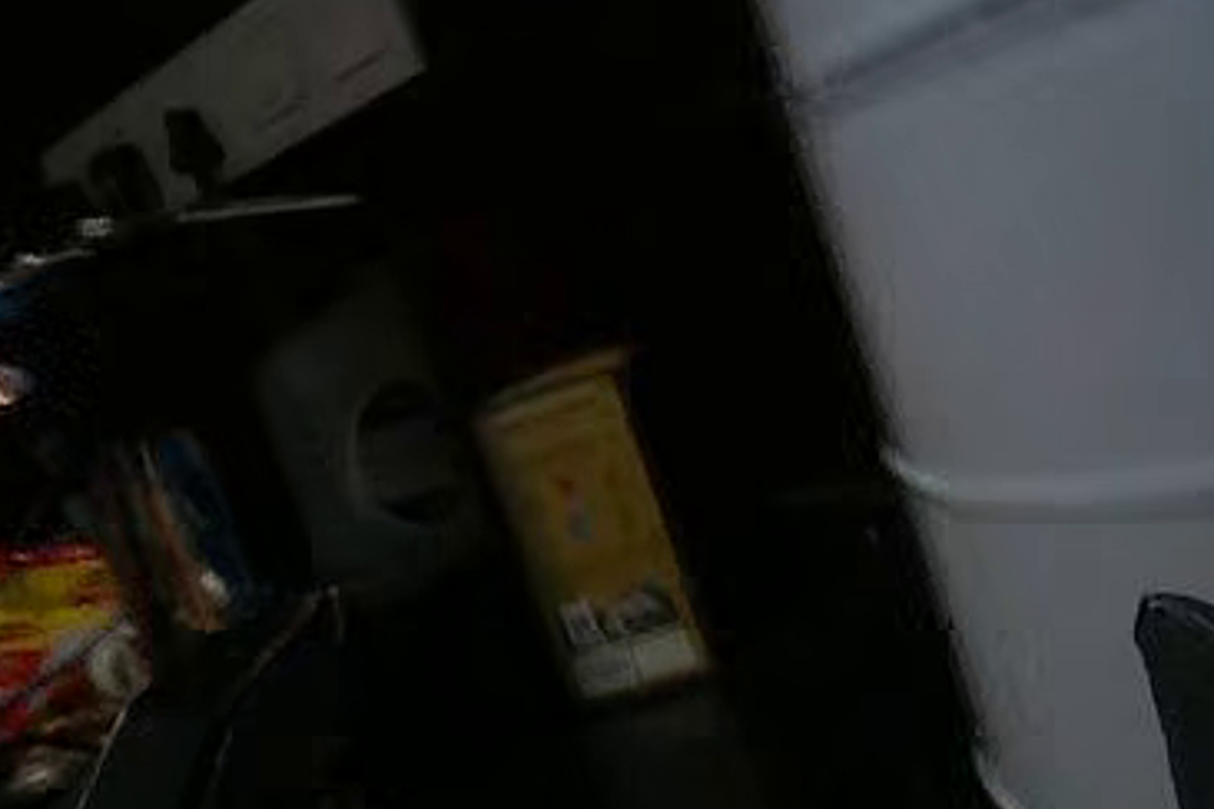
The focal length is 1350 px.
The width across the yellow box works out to 68mm.
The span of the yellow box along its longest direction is 150mm.
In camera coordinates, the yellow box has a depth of 604mm.
